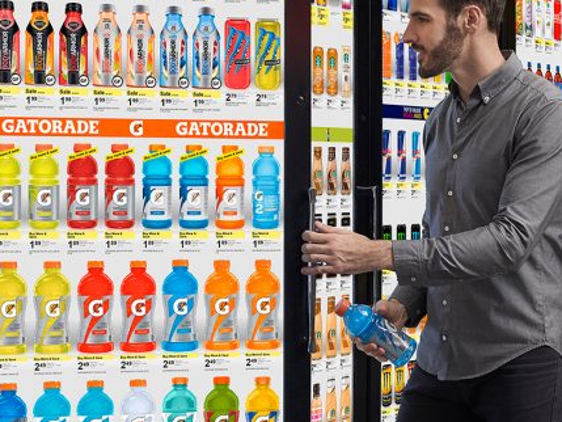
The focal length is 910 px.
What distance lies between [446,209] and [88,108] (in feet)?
3.58

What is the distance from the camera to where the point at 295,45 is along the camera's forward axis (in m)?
2.90

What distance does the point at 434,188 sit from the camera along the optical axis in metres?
2.45

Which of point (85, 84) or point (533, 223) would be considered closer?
point (533, 223)

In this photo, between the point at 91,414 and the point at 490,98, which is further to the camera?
the point at 91,414

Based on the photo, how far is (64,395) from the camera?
9.02ft

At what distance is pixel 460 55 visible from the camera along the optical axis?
2.36m

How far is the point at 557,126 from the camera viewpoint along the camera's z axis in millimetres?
2209

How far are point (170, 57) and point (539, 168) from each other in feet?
3.96

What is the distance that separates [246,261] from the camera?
2.95 metres

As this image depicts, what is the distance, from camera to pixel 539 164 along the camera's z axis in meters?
2.18

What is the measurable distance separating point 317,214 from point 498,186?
1003mm

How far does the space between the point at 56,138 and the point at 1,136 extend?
0.55 ft

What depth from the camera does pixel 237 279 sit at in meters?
2.94

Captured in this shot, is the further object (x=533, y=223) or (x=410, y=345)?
(x=410, y=345)

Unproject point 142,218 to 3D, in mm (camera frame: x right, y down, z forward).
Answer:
(-434, 23, 2840)

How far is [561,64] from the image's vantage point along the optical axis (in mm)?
4171

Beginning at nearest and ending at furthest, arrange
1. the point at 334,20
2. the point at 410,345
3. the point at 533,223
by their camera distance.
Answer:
the point at 533,223, the point at 410,345, the point at 334,20

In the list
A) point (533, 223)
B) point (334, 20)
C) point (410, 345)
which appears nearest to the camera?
point (533, 223)

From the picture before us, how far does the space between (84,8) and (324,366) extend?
1.48 meters

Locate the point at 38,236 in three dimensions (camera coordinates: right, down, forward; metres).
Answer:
(-0.71, 0.07, 2.65)

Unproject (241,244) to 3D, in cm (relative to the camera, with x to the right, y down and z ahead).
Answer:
(-12, 11, 288)

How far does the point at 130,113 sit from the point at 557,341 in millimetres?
1374
